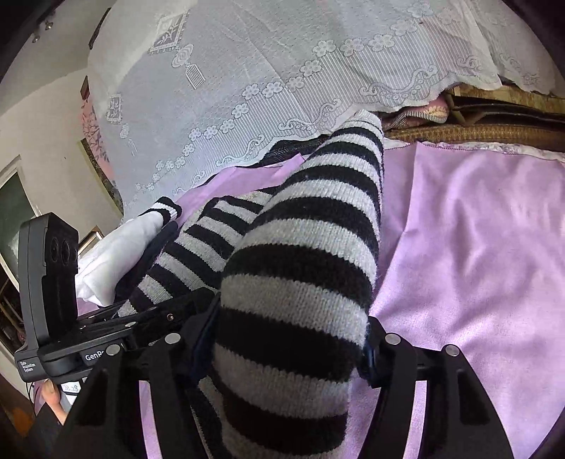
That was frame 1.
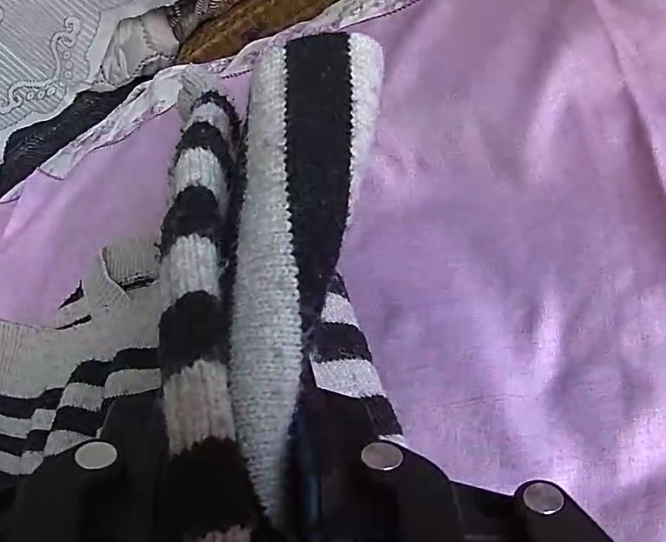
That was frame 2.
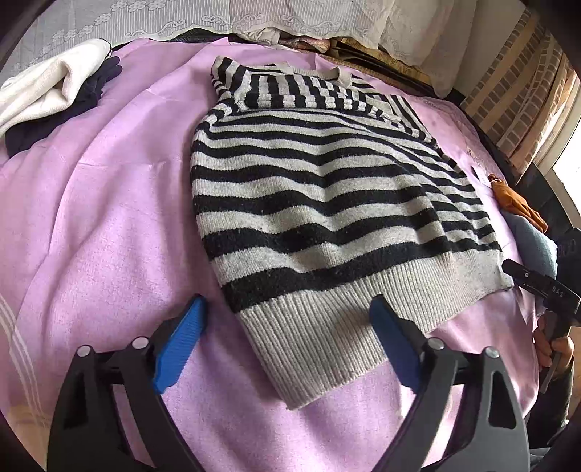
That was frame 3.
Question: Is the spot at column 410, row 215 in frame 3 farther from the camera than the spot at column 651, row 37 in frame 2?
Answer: Nope.

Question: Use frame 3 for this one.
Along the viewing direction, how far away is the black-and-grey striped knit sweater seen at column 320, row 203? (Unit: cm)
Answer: About 15.2 centimetres.

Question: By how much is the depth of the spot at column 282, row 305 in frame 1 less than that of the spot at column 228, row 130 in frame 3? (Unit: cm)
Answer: 10.8 centimetres.

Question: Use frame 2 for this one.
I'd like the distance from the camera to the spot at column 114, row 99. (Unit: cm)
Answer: About 54.2 centimetres.

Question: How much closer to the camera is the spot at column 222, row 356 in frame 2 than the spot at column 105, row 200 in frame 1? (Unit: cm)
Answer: 119.0 centimetres.

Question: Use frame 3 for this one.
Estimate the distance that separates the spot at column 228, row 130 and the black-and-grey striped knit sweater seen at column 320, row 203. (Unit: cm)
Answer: About 10.9 centimetres.

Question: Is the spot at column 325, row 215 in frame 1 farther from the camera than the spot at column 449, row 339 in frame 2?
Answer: Nope.

